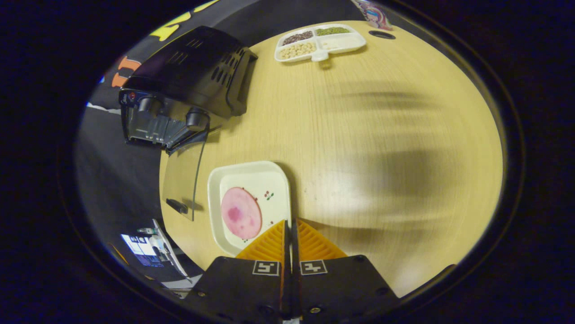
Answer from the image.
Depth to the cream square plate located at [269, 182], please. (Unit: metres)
0.171 metres

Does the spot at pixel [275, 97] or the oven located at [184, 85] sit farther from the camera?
The spot at pixel [275, 97]

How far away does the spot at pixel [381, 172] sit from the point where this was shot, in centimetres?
11.3 centimetres

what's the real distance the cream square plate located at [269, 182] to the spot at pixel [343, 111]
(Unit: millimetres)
125 millimetres

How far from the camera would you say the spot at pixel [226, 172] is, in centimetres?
20.1 centimetres

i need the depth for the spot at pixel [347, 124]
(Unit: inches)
5.3 inches

